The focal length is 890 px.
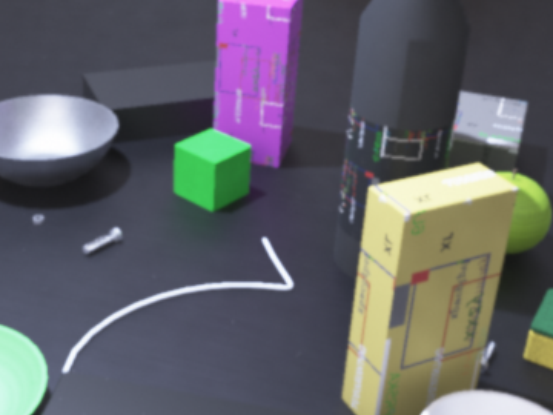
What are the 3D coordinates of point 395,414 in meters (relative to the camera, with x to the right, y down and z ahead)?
(0.083, 0.146, 0.664)

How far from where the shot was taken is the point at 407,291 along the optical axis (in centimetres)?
60.6

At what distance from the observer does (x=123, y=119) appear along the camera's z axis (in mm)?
1017

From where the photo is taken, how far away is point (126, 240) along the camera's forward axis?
2.791 feet

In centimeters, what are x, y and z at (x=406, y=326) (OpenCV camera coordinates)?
(8.6, 7.9, 62.3)

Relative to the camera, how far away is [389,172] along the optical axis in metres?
0.76

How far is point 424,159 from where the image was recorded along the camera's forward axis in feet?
2.49

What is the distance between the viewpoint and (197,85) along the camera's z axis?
107.9 cm

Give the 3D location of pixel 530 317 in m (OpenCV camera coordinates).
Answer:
(0.213, 0.091, 0.799)

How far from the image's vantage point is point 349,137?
0.78 meters

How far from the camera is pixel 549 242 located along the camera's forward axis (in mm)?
908

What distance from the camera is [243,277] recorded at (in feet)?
2.67
